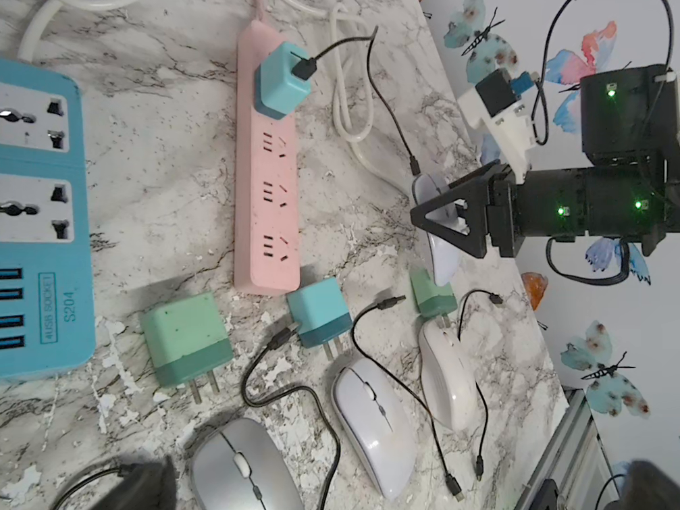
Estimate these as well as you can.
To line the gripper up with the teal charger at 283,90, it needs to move 8.0 centimetres left.
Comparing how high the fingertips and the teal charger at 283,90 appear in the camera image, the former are lower.
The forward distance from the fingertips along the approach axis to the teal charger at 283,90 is 29.5 centimetres.
